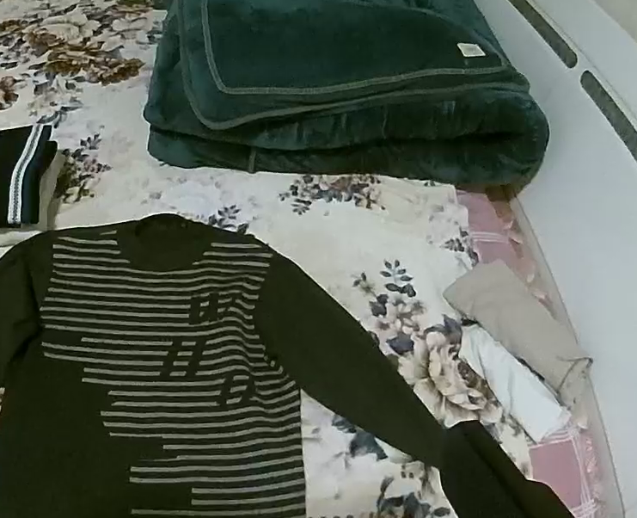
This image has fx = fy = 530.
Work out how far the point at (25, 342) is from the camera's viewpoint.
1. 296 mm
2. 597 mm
2
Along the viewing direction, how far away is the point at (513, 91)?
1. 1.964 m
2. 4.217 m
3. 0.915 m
3
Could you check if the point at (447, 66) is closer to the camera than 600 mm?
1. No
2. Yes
1
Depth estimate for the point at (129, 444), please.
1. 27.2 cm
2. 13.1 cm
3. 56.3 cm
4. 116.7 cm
3
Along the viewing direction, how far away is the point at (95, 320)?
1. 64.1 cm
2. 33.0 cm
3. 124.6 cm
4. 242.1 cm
1
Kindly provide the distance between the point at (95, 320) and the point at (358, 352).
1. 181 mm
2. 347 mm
2
